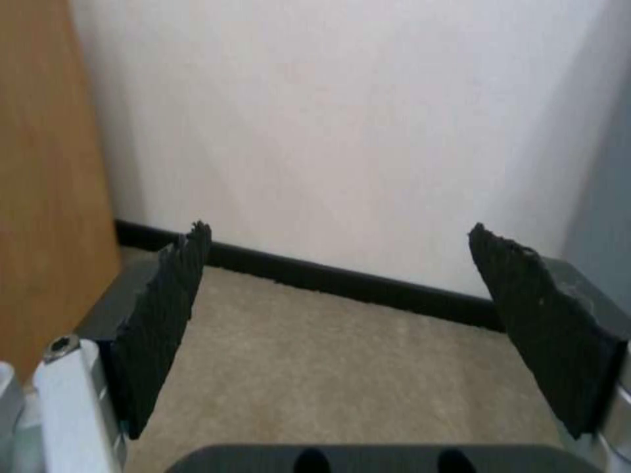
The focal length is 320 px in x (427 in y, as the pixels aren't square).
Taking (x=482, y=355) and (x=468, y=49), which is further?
(x=482, y=355)

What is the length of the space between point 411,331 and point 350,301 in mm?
131

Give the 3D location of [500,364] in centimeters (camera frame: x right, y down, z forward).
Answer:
(33.8, 17.4, 58.5)

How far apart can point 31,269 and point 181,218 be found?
275 millimetres

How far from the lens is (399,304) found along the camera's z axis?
66.5cm

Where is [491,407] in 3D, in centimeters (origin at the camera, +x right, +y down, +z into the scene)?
(28.7, 20.7, 52.0)

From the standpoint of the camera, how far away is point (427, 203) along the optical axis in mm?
585

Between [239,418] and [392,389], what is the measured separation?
24.7 cm

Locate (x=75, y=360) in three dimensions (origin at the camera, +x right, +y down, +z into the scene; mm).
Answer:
(-52, 20, 70)

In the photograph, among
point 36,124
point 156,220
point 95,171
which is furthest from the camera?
point 156,220

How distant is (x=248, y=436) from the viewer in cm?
46.2

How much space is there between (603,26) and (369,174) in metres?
0.35

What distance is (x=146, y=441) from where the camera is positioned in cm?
44.7

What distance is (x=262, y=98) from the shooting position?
58.7 cm

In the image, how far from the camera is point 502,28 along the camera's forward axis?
18.24 inches

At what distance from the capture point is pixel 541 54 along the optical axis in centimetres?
46.2

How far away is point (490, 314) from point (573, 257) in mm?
163

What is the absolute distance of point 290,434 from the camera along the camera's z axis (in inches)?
18.44

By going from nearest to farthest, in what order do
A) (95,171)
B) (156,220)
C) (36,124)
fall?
(36,124)
(95,171)
(156,220)

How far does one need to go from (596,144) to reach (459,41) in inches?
9.38

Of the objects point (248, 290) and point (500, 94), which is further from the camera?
point (248, 290)

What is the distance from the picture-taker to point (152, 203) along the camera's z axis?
721 millimetres

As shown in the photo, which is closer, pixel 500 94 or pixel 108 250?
pixel 500 94
